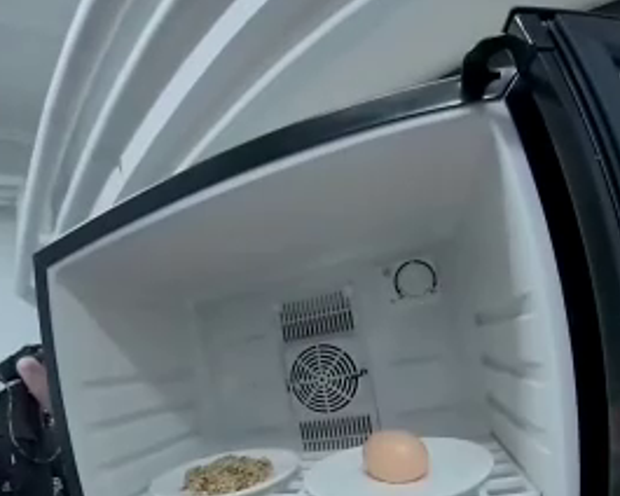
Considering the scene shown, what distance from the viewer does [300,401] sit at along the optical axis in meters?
0.39

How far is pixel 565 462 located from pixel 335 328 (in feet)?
0.93

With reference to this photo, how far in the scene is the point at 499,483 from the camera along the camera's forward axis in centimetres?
19.6

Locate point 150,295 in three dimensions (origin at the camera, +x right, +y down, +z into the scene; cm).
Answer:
(-18.5, 4.9, 38.8)

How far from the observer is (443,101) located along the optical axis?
21.2 centimetres

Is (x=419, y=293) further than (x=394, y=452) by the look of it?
Yes

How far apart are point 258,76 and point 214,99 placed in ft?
0.58

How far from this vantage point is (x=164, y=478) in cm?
29.9

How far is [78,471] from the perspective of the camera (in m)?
0.23

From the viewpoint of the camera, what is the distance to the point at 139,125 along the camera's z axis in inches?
48.21

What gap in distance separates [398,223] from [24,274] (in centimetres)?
268.8

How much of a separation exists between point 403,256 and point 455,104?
0.21 meters

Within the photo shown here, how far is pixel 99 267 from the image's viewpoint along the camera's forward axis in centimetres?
29.2

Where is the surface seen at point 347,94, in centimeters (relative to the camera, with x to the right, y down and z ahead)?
(11.0, -44.9, 105.5)

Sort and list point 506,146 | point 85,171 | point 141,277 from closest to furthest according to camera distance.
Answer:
point 506,146 < point 141,277 < point 85,171

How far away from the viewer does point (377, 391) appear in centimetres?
37.2

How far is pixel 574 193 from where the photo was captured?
15.2 cm

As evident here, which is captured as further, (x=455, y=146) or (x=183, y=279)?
(x=183, y=279)

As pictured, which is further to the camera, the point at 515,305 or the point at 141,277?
the point at 141,277

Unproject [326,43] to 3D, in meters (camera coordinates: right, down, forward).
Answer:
(0.049, -0.561, 0.965)

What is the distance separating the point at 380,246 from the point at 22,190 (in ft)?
9.72

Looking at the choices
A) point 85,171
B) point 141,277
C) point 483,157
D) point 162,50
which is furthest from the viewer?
point 85,171

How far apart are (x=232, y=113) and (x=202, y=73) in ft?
0.56
